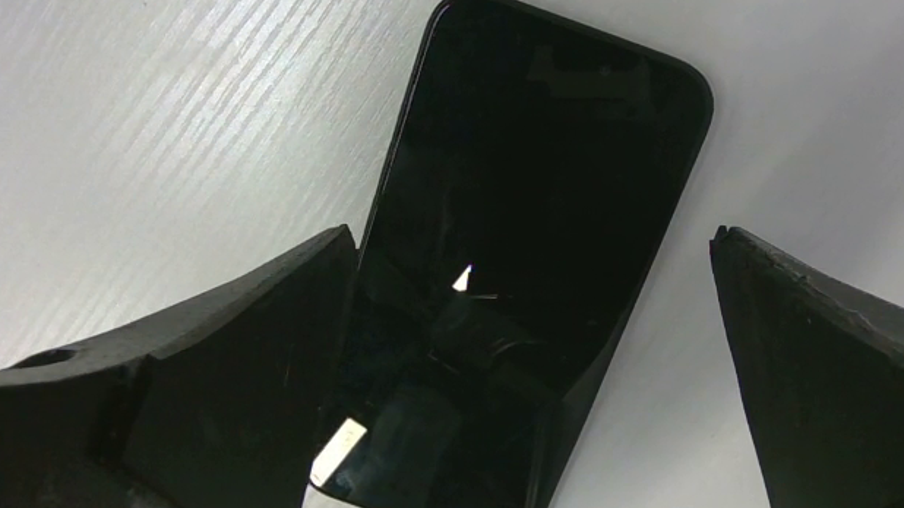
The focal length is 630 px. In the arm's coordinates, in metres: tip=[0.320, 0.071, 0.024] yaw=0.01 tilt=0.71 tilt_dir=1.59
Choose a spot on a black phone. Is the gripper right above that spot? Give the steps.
Black phone: at (553, 123)
Spot straight below the gripper: (533, 227)
Error right in the picture ≈ 0.004 m
Error up in the picture ≈ 0.027 m
Picture right, in the arm's axes = (cos(yaw), sin(yaw)) = (cos(0.01), sin(0.01)) = (1.000, 0.010)
Picture up, in the arm's axes = (-sin(yaw), cos(yaw)) = (-0.010, 1.000)
Move = error right × picture right + error up × picture up = 0.004 × (1.000, 0.010) + 0.027 × (-0.010, 1.000) = (0.004, 0.027) m
Target = tip + move = (0.320, 0.071) + (0.004, 0.027) = (0.324, 0.098) m
Distance to move = √(0.004² + 0.027²) = 0.027 m
Lined up (within 0.02 m)? 0.027 ≥ 0.02, so no
